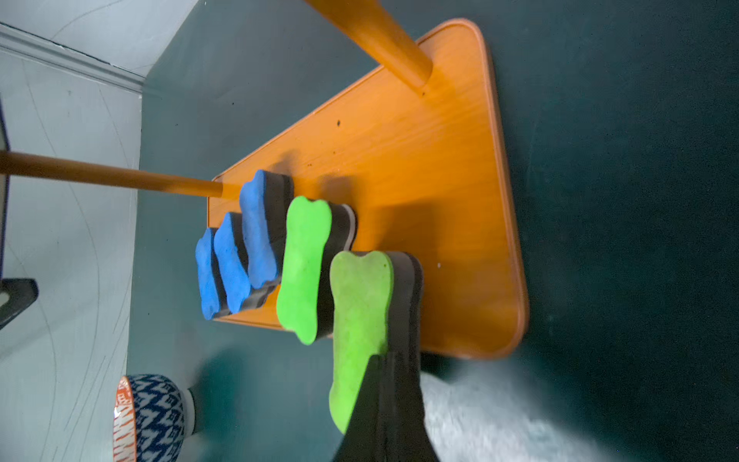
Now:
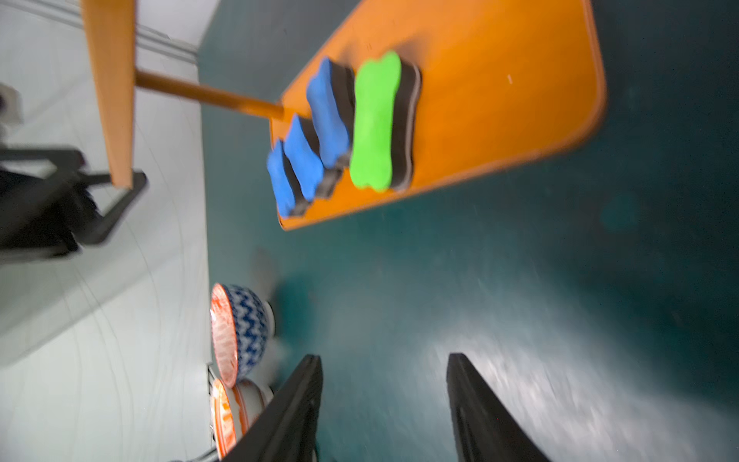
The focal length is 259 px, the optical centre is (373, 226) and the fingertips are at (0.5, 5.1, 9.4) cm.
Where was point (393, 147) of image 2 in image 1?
[320, 300]
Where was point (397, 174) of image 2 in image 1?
[324, 327]
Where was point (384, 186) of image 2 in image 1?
[309, 341]
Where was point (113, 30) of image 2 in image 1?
out of view
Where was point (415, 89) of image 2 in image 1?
[349, 235]
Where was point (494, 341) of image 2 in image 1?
out of view
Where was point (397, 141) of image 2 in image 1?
[325, 292]
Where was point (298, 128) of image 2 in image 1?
[229, 229]
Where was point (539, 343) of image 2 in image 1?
out of view
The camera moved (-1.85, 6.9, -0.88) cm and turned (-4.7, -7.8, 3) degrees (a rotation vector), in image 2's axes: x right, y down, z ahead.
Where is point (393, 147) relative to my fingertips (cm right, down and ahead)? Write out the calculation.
Match in image 1: (320, 300)
Lens distortion: small
With the camera's turn undone = (320, 300) rotated by (4.7, 7.8, -3) degrees = (360, 278)
Disparity in y = 278 - 147 = 131 px
Pixels from centre = 278 - 226 = 52 px
Depth = (focal length · move down - pixels from centre · move ahead) / disparity = (259 · 6.9 - 52 · (-0.88)) / 131 = (1787.1 - (-45.76)) / 131 = 1832.86 / 131 = 14.0 cm
Right of the camera ≈ 1.1 cm
Down from the camera ≈ -4.0 cm
From the fingertips = (right, down, depth) - fingertips = (1.1, -4.0, 14.0) - (0.5, 5.1, 9.4) = (0.6, -9.1, 4.6) cm
Would closing now pinch that exact spot? no
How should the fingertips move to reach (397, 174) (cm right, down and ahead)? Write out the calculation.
Match in image 1: (324, 327)
Lens distortion: small
With the camera's turn undone = (324, 327) rotated by (4.7, 7.8, -3) degrees = (365, 303)
Disparity in y = 303 - 174 = 129 px
Pixels from centre = 303 - 226 = 77 px
Depth = (focal length · move down - pixels from centre · move ahead) / disparity = (259 · 6.9 - 77 · (-0.88)) / 129 = (1787.1 - (-67.76)) / 129 = 1854.86 / 129 = 14.4 cm
Right of the camera ≈ 1.3 cm
Down from the camera ≈ -2.7 cm
From the fingertips = (right, down, depth) - fingertips = (1.3, -2.7, 14.4) - (0.5, 5.1, 9.4) = (0.8, -7.8, 5.0) cm
Would closing now pinch that exact spot? no
